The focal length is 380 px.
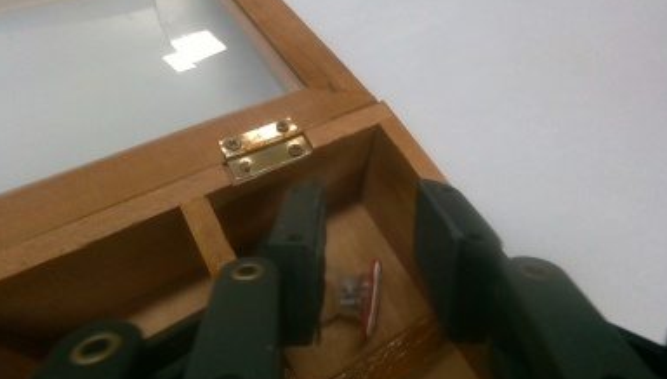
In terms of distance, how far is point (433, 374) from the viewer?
0.125m

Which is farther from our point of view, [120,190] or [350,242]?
[350,242]

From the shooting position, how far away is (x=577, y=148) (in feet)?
0.627

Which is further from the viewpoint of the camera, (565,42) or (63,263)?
(565,42)

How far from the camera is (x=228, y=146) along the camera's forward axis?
11.2 cm

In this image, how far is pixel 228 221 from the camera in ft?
0.384

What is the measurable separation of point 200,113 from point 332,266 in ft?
0.301

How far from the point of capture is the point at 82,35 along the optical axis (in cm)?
18.3

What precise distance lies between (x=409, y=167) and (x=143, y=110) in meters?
0.126

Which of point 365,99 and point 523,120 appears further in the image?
point 523,120

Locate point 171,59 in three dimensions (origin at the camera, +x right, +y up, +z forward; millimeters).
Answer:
(-80, 63, 184)

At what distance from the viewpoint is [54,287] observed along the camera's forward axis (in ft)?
0.325

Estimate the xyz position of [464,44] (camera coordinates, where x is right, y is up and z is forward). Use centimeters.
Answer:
(7.6, 8.4, 21.7)

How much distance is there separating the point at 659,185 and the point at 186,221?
0.220 metres

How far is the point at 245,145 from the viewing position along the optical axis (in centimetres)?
11.2

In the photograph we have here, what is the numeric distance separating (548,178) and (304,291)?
156 mm

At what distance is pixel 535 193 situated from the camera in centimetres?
17.5

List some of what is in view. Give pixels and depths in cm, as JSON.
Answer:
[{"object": "brass hinge", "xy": [263, 148], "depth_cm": 11.2}]
